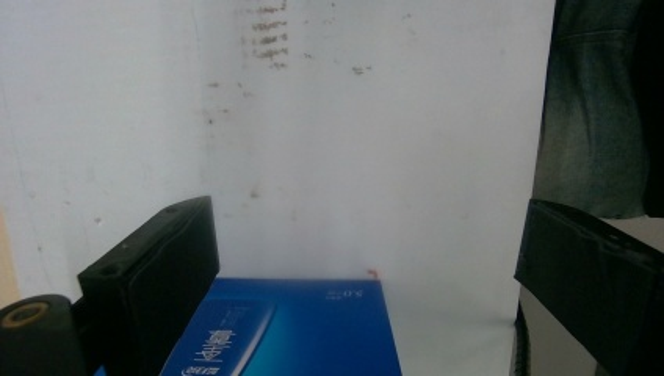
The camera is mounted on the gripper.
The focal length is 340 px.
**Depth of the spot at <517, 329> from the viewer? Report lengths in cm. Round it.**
approx. 35 cm

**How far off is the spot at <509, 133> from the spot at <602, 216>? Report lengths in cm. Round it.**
approx. 29 cm

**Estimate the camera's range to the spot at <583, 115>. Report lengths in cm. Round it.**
approx. 40 cm

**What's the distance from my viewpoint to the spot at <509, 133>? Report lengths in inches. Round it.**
approx. 12 in

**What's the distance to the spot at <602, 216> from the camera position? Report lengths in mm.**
approx. 473 mm

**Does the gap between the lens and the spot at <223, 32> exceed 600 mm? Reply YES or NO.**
NO

